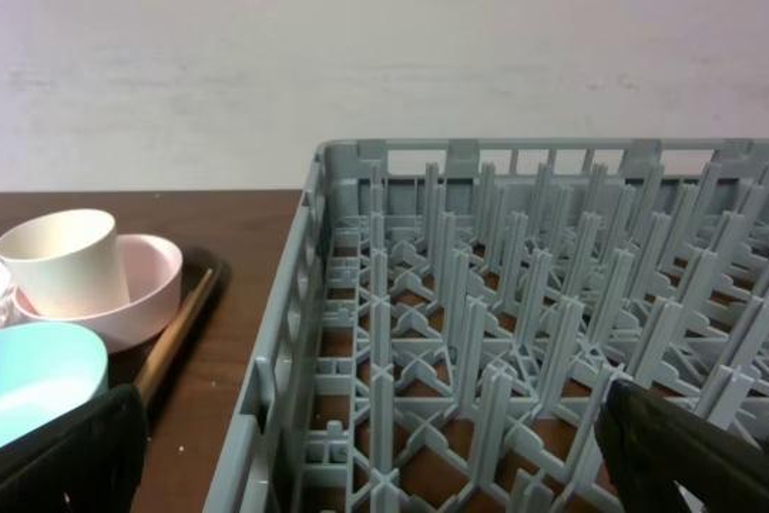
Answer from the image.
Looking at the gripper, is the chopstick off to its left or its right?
Left
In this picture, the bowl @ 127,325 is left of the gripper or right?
Left
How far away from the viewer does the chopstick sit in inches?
About 13.1 in
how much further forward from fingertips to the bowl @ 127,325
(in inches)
About 8.0 in
